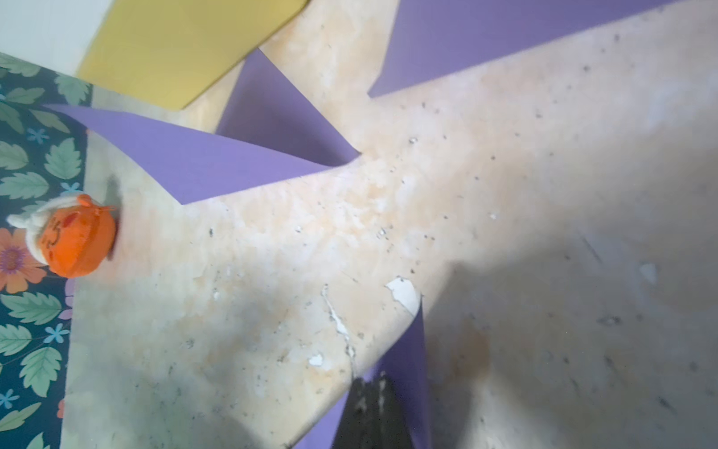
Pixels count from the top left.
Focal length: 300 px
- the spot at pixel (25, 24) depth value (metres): 0.187
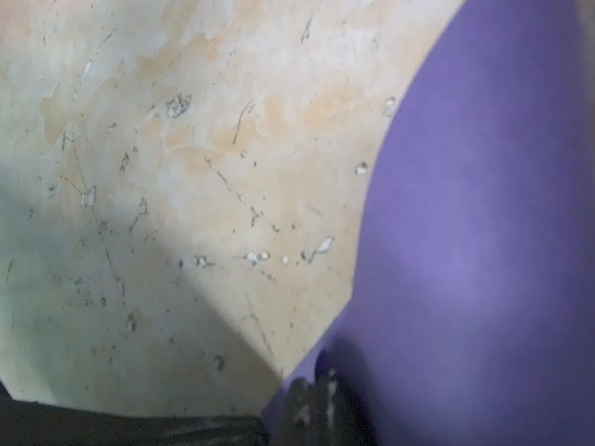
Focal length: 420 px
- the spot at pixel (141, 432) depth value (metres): 0.105
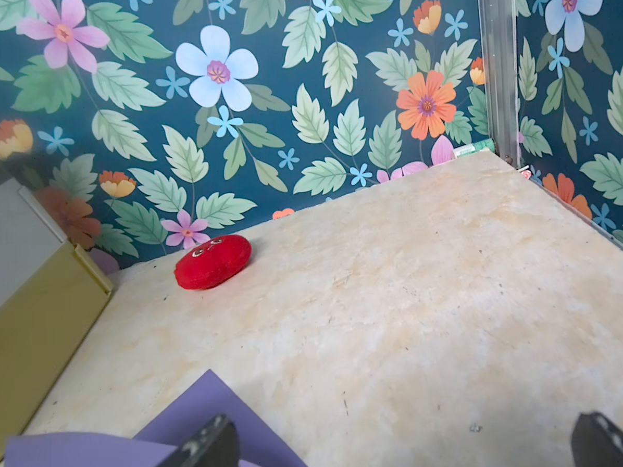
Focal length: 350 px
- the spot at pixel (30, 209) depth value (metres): 0.444
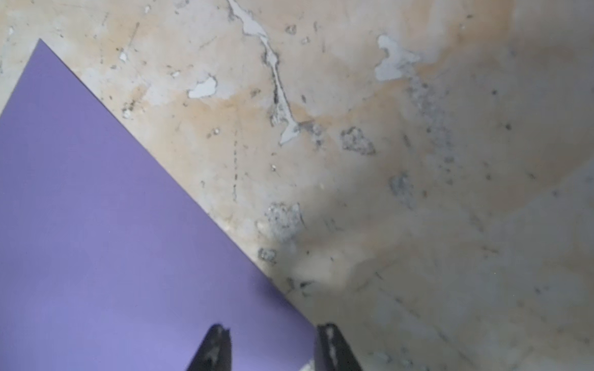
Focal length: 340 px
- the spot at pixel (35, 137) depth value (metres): 0.125
